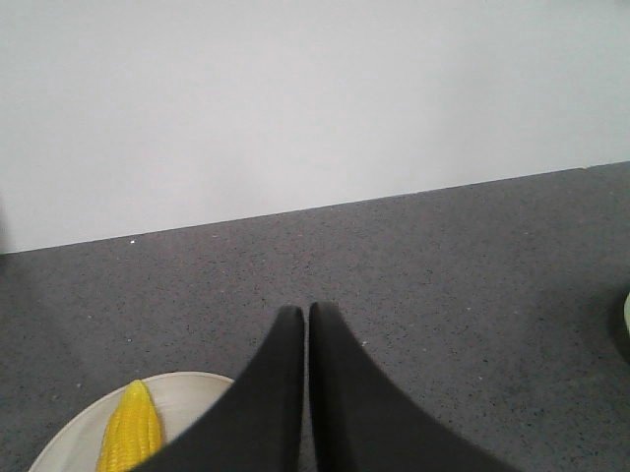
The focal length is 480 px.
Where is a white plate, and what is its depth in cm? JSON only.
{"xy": [182, 395], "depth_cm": 41.8}
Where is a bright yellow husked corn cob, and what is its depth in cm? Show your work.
Pixel: (132, 438)
Opposite edges: (108, 423), (161, 435)
Apparent size = sqrt((161 - 108)^2 + (435 - 423)^2) = 54 px
Physical size: about 4.0 cm
Depth = focal length * physical size / apparent size = 480 * 4.0 / 54 = 35.6 cm
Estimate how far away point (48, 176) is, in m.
0.613
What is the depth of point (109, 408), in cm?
40.7
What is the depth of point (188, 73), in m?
0.573
